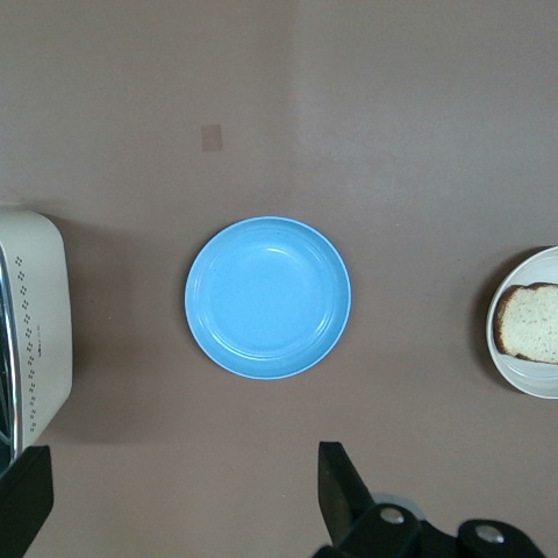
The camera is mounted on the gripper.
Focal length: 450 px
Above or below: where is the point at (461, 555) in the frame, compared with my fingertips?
below
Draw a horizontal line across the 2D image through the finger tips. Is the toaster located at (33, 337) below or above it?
above
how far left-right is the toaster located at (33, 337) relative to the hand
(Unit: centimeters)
left by 16.1
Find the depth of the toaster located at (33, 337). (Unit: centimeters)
41.8
